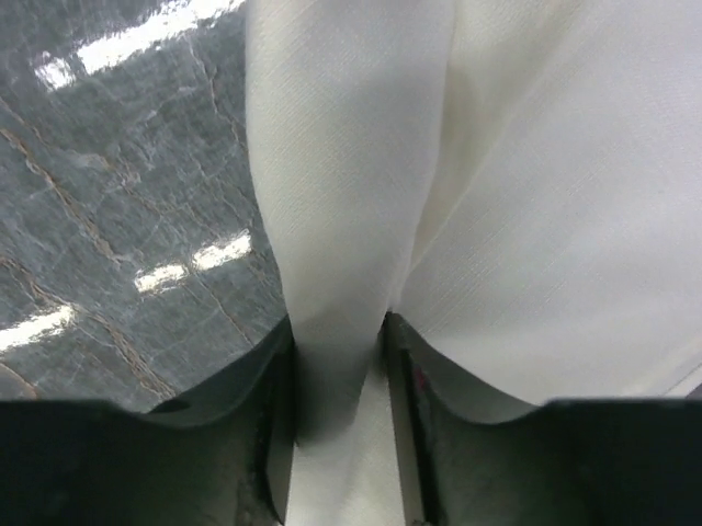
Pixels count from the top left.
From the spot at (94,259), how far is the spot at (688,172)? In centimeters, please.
approximately 19.9 centimeters
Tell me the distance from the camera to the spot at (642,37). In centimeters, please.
approximately 12.4 centimeters
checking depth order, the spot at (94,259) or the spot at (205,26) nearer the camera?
the spot at (205,26)
